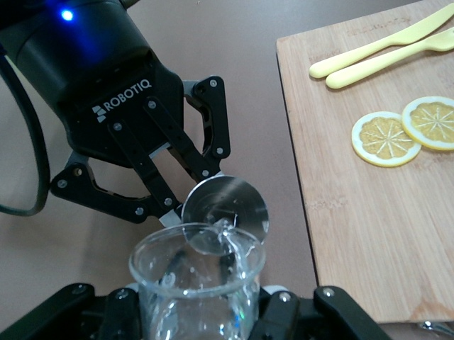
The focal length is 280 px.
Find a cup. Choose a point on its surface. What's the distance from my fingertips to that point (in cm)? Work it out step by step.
Where the fingertips would meet: at (210, 270), depth ≈ 16.4 cm
Cup: at (196, 270), depth ≈ 13.9 cm
Forward = object depth - fingertip depth = 13.9 - 16.4 = -2.5 cm
Right of the fingertips ≈ -0.6 cm
Down from the fingertips ≈ -0.9 cm
Total distance = √(forward² + right² + down²) = √((-2.5)² + (-0.6)² + (-0.9)²) = 2.7 cm
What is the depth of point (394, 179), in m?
0.232
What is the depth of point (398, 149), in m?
0.240
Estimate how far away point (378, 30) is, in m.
0.317
